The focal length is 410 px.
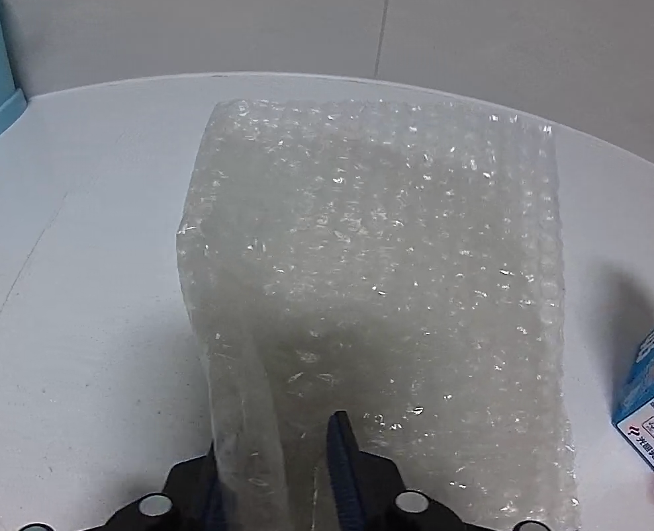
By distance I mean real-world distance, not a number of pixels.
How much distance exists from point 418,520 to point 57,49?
1.349 ft

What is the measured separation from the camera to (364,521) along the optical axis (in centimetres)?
6.6

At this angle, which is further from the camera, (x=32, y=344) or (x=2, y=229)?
(x=2, y=229)

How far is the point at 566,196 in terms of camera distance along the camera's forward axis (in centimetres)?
25.3

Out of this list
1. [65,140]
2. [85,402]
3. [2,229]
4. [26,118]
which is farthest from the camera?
[26,118]

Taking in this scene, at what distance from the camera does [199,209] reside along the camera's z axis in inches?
7.08

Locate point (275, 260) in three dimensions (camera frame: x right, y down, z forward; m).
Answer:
(-0.021, -0.002, 0.164)

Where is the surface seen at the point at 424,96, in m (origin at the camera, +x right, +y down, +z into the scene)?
(0.085, -0.147, 0.323)

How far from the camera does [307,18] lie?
11.33 inches

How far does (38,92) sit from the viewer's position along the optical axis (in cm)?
29.8

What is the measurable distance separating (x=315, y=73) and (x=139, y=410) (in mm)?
302

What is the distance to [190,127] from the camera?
251 millimetres

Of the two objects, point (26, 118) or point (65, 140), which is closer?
point (65, 140)

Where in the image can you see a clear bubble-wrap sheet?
(378,272)

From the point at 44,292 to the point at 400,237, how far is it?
0.523 feet

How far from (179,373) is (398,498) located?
9.3 cm

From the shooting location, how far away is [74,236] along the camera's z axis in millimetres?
176

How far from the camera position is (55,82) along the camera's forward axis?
295mm
